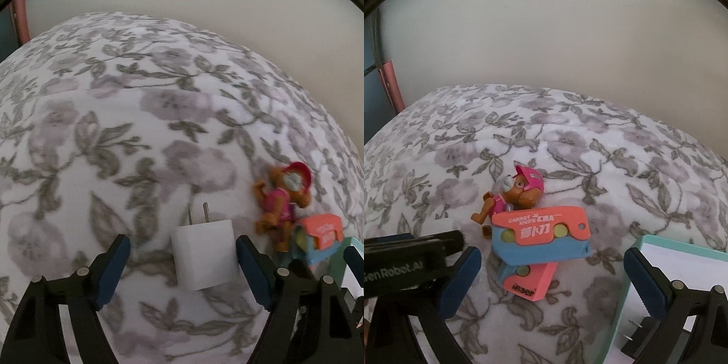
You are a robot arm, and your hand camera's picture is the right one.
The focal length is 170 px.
Prompt: Tell me by how much the surface at (580, 177) is farther from the camera than the surface at (614, 205). [cm]
Response: 2.6 cm

Prompt: Of the surface at (487, 224) and the surface at (675, 157), which sits deeper in the scene?
Response: The surface at (675, 157)

Prompt: Who's farther from the camera here, the surface at (528, 140) or the surface at (627, 292)?
Response: The surface at (528, 140)

Prompt: depth from camera for the surface at (437, 105)
[cm]
Response: 41.3 cm

